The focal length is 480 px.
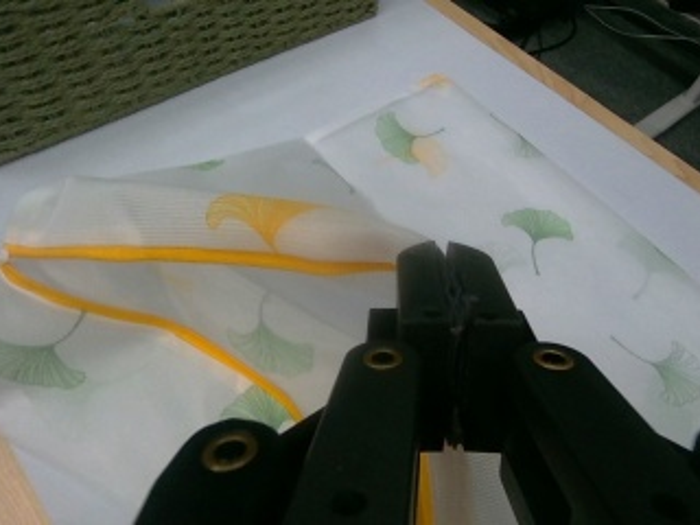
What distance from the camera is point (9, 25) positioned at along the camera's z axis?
307 mm

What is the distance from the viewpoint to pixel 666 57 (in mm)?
1594

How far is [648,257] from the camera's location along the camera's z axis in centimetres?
34.8

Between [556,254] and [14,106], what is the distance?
0.393 m

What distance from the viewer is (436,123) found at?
41.3 cm

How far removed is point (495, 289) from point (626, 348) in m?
0.277

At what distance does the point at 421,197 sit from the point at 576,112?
19.6 centimetres

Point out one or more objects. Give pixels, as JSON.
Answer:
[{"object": "bag", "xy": [259, 219]}]

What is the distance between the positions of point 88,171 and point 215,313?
0.532 feet

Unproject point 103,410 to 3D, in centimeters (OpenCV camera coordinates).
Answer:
(-13.4, 8.1, 27.3)

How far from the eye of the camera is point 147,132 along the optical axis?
0.387 meters

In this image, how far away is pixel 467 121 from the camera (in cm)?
41.6

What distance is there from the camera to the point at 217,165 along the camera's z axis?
0.373m

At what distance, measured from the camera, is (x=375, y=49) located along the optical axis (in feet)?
1.522

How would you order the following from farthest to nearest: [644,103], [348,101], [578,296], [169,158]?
[644,103]
[348,101]
[169,158]
[578,296]

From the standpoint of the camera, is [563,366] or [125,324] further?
[125,324]

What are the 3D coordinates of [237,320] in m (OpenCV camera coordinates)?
(-0.066, 0.035, 0.292)

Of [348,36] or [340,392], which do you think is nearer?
[340,392]
